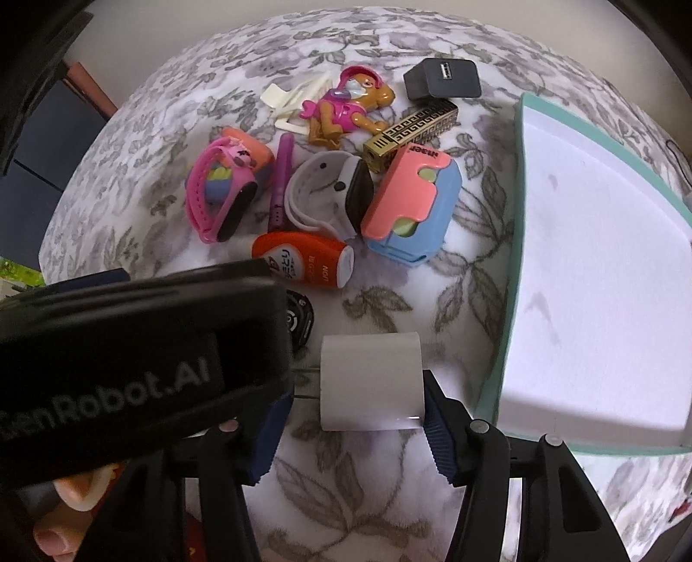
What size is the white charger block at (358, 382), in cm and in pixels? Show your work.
Physical size ≈ 4.0 cm
Opposite edges: (320, 384), (422, 380)
Apparent size = √((422 - 320)² + (384 - 380)²) = 102 px
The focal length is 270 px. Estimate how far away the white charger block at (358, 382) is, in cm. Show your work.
Depth = focal length × physical size / apparent size = 270 × 4.0 / 102 = 10.6 cm
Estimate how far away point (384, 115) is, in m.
0.161
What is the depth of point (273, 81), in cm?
19.7
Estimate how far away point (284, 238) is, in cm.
12.6
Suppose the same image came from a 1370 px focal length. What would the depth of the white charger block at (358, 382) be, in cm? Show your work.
Depth = focal length × physical size / apparent size = 1370 × 4.0 / 102 = 53.7 cm
